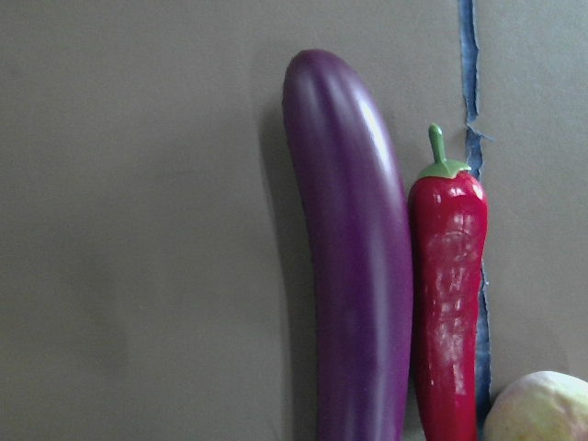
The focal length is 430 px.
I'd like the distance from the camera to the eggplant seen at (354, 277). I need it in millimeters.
The camera is 167 mm from the eggplant seen at (354, 277).

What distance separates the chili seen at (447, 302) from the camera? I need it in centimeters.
18.9 cm from the camera.

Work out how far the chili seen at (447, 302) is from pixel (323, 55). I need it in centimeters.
Approximately 11.8 cm.

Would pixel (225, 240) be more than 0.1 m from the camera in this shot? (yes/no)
yes

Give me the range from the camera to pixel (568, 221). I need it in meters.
I'd estimate 0.227 m.

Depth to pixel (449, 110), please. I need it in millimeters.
Somewhere near 206 mm.

